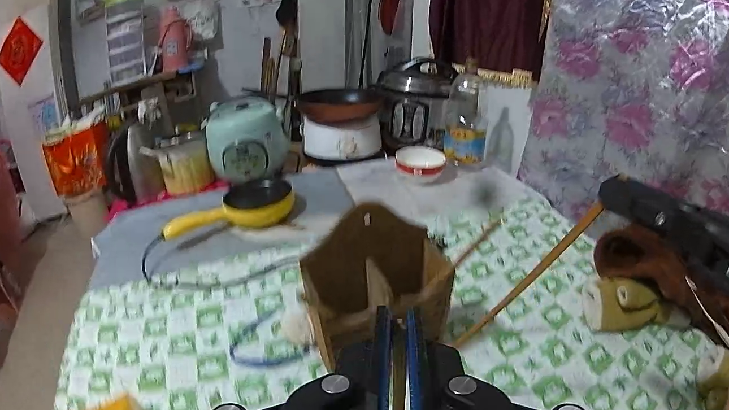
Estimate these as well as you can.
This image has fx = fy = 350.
Q1. If a divider were set up midway between the brown plush toy at x=652, y=275 and the plastic bottle at x=463, y=122, which compartment would the plastic bottle at x=463, y=122 end up in, from the camera's view: left or right?
A1. left

Q2. Putting the plastic bottle at x=463, y=122 and the brown plush toy at x=652, y=275 in a lunchbox without changing their sideways order in the image, on which side does the brown plush toy at x=652, y=275 end up: right or left?
A2. right

